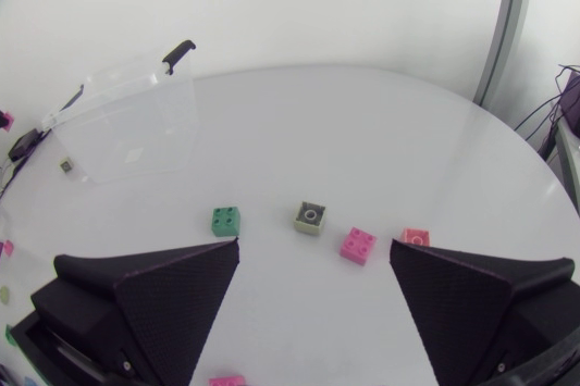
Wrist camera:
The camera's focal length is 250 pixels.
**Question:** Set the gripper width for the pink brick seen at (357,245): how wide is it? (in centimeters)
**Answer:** 3 cm

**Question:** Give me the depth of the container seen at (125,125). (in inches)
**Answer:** 10 in

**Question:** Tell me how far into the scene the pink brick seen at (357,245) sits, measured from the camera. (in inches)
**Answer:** 10 in

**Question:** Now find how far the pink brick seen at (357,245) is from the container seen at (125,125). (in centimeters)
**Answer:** 33 cm

